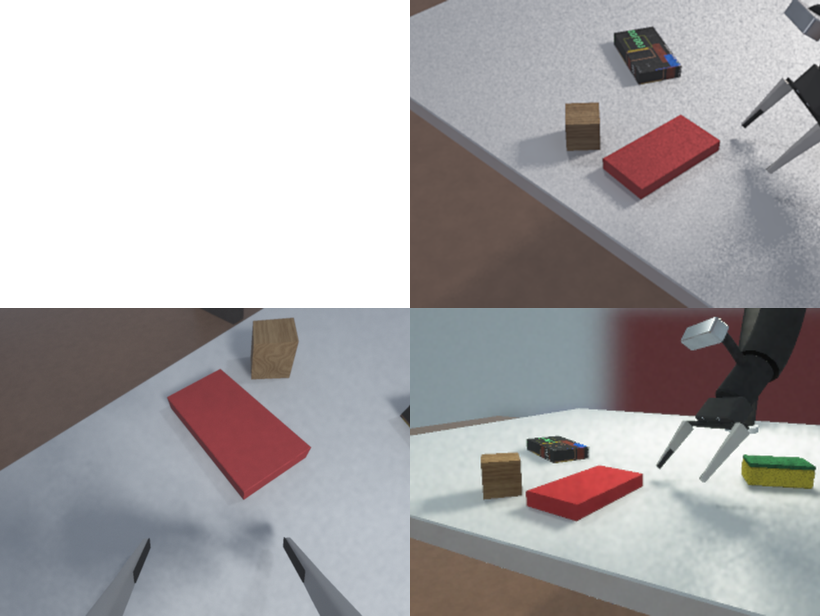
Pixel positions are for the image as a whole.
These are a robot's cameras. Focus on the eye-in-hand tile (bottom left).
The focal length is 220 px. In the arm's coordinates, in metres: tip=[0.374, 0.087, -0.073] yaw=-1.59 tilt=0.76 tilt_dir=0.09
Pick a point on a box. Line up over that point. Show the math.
Box: at (238, 432)
Going straight down, the gripper lands at: (218, 547)
Error right in the image ≈ 0.025 m
Error up in the image ≈ 0.106 m
Image right, in the arm's axes = (cos(yaw), sin(yaw)) = (cos(-1.59), sin(-1.59)) = (-0.019, -1.000)
Image up, in the arm's axes = (-sin(yaw), cos(yaw)) = (1.000, -0.019)
Move = error right · image right + error up · image up = 0.025 · (-0.019, -1.000) + 0.106 · (1.000, -0.019) = (0.106, -0.027) m
New position = tip + move = (0.374, 0.087) + (0.106, -0.027) = (0.480, 0.060) m
Distance to move = √(0.106² + (-0.027)²) = 0.109 m
Already lined up (within 0.02 m)? 0.109 ≥ 0.02, so no
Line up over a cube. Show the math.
Cube: at (273, 348)
Going straight down, the gripper lands at: (218, 547)
Error right in the image ≈ 0.073 m
Error up in the image ≈ 0.205 m
Image right, in the arm's axes = (cos(yaw), sin(yaw)) = (cos(-1.59), sin(-1.59)) = (-0.019, -1.000)
Image up, in the arm's axes = (-sin(yaw), cos(yaw)) = (1.000, -0.019)
Move = error right · image right + error up · image up = 0.073 · (-0.019, -1.000) + 0.205 · (1.000, -0.019) = (0.204, -0.077) m
New position = tip + move = (0.374, 0.087) + (0.204, -0.077) = (0.578, 0.010) m
Distance to move = √(0.204² + (-0.077)²) = 0.218 m
Already lined up (within 0.02 m)? 0.218 ≥ 0.02, so no
